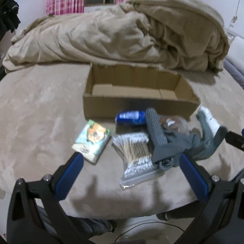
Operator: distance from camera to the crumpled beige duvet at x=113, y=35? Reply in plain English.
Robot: Its depth is about 30.5 cm.
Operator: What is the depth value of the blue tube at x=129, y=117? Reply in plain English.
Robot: The blue tube at x=129, y=117 sits about 19.1 cm away.
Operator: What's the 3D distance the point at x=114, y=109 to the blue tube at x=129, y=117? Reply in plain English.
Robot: About 3.9 cm.
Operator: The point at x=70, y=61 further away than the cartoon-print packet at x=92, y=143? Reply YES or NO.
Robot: YES.
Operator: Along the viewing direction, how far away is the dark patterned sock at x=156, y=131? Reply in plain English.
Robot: It's about 18.0 cm away.
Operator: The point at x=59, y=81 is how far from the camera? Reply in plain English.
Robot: It's about 31.3 cm away.
